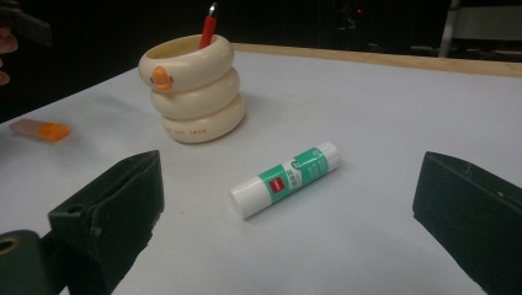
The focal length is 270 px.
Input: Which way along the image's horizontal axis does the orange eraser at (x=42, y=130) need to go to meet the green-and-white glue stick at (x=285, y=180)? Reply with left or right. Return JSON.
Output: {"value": "right"}
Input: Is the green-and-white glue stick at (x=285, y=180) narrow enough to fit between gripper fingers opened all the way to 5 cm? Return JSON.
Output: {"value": true}
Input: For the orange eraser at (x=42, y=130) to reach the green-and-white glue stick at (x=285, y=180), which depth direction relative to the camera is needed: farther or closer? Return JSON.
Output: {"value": "closer"}
